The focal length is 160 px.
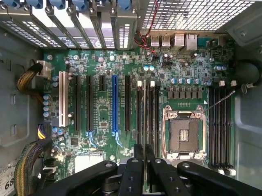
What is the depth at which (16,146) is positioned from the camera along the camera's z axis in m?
0.21

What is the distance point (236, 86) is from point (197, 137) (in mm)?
108

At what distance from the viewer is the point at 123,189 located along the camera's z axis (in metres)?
0.07

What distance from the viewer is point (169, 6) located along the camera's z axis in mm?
171

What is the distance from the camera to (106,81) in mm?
265

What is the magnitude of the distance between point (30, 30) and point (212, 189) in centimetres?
23.0

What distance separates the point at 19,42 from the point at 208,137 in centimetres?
32.1

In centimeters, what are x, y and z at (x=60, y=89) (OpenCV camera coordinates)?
(-10.7, -1.6, 24.6)

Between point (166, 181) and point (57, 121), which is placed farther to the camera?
point (57, 121)

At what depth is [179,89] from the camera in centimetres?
27.1

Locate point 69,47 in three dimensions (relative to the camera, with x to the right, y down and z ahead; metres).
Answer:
(-0.097, -0.083, 0.254)

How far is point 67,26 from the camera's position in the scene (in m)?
0.18

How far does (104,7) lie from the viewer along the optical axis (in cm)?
15.6

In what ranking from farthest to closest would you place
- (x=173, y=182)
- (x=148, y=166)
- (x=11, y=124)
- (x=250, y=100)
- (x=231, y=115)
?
(x=231, y=115)
(x=250, y=100)
(x=11, y=124)
(x=148, y=166)
(x=173, y=182)

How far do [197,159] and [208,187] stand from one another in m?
0.20

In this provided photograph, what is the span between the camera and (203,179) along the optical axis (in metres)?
0.09

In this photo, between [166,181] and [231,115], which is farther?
[231,115]

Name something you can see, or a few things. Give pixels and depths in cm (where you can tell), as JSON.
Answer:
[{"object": "ram", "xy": [144, 118]}, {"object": "empty processor socket", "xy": [183, 132], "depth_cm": 27.2}]
